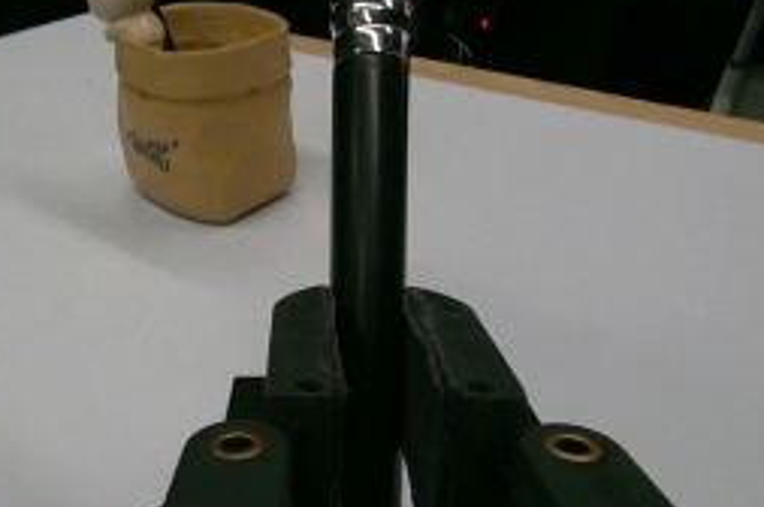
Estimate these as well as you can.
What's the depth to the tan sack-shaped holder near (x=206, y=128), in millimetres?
It's roughly 268 mm from the lens.
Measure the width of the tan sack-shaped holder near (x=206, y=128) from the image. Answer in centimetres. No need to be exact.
I'd put it at 7 cm.
